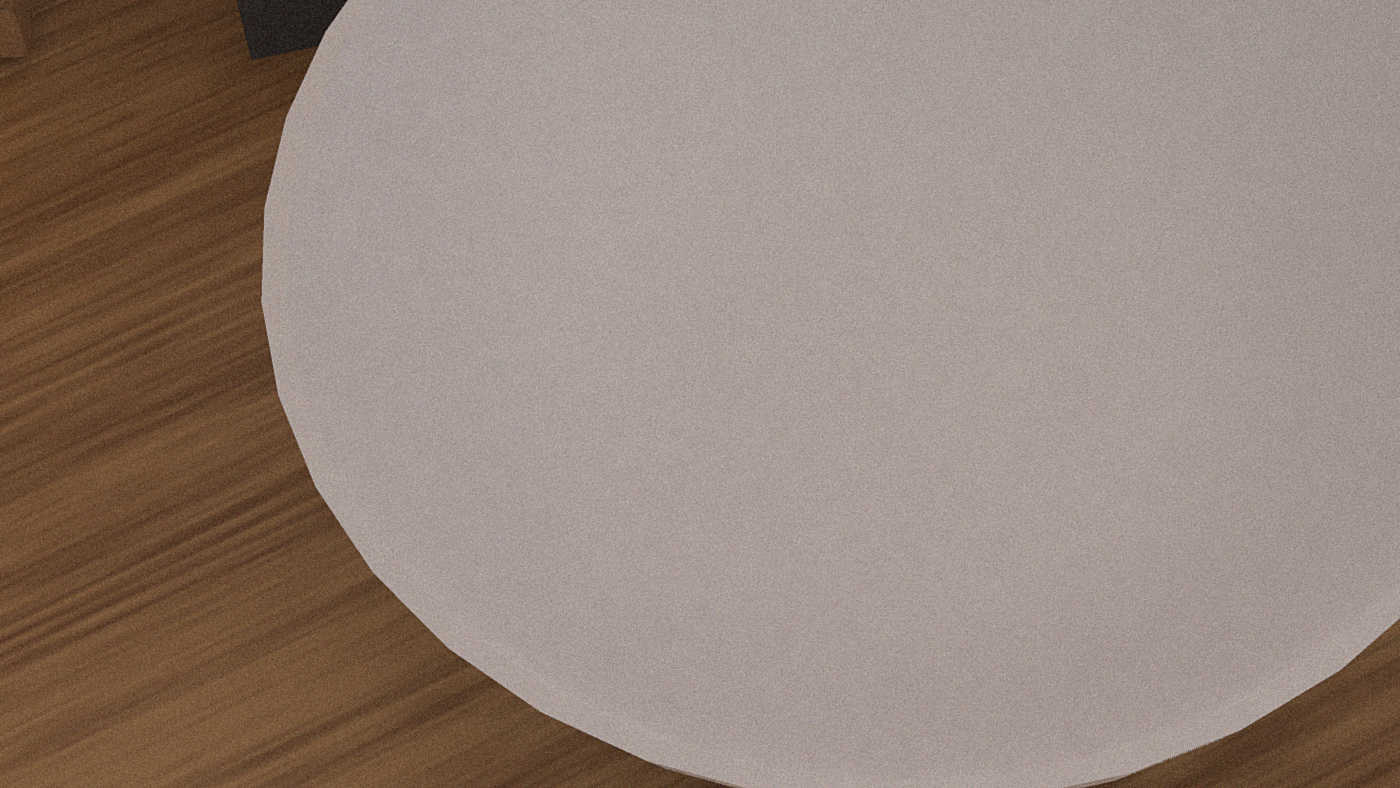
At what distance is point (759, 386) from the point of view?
1.766 feet

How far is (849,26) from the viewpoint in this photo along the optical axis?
55.7 cm

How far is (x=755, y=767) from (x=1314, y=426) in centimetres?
10.0

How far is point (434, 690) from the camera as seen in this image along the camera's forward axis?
0.522 meters

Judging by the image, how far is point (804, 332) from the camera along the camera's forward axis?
21.35 inches

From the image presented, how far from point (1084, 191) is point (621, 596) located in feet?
0.287

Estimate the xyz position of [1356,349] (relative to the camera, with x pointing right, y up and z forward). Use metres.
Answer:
(0.083, 0.006, 0.522)

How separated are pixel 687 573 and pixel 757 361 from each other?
33mm

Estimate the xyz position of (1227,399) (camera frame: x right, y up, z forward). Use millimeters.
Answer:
(68, -1, 532)

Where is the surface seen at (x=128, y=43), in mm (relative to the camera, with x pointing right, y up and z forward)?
(-80, 49, 579)

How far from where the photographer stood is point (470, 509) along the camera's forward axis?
513 millimetres

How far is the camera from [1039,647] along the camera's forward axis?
51.5 cm

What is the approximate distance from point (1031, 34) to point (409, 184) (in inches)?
3.47

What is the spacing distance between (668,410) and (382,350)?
4.2 cm

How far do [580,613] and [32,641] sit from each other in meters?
0.074

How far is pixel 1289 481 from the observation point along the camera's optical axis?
51.9 cm

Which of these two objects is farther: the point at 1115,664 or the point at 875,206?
the point at 875,206

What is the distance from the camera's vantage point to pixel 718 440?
21.04 inches

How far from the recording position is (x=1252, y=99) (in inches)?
21.31

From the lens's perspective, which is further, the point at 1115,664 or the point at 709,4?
the point at 709,4
